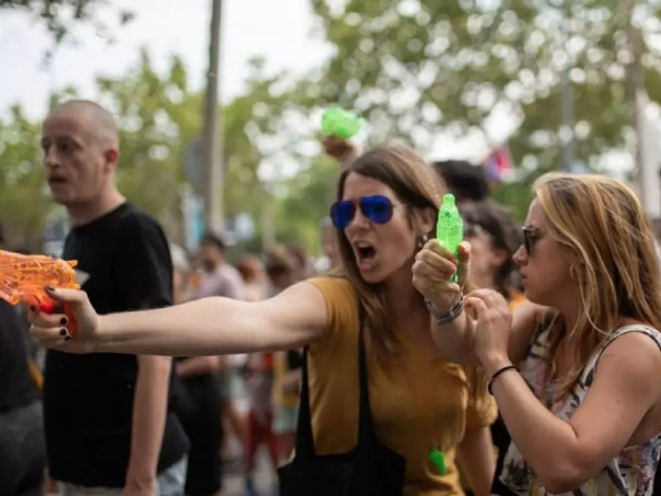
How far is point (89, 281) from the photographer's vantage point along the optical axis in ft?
9.50

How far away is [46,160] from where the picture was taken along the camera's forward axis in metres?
2.89

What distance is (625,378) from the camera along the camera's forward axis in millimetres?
2099

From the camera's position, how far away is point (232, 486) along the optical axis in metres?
8.41

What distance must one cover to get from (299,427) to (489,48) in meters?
15.7

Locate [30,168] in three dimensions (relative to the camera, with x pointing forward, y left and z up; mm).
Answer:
(3941, 1344, 358)

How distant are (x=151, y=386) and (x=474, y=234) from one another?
1.58 metres

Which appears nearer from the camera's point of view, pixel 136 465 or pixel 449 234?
pixel 449 234

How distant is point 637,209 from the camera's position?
2324mm

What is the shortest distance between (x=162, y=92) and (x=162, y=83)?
0.86 feet

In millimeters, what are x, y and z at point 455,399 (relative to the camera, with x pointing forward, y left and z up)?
(2579, -366, -443)

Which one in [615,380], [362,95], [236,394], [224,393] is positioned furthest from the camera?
[362,95]

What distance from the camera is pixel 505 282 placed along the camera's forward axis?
13.5 ft

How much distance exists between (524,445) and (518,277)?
8.35ft

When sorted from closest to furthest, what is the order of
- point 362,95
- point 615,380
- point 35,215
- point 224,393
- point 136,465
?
point 615,380 → point 136,465 → point 35,215 → point 224,393 → point 362,95

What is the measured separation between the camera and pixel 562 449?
6.62 feet

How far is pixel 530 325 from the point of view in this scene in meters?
2.67

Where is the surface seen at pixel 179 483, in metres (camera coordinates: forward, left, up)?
(3.25, 0.56, -0.87)

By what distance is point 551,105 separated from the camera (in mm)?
19865

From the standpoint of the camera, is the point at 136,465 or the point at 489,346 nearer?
the point at 489,346

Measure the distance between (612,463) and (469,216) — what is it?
1879mm

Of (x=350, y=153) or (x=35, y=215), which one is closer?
(x=350, y=153)

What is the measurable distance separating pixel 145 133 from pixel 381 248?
67.4 feet
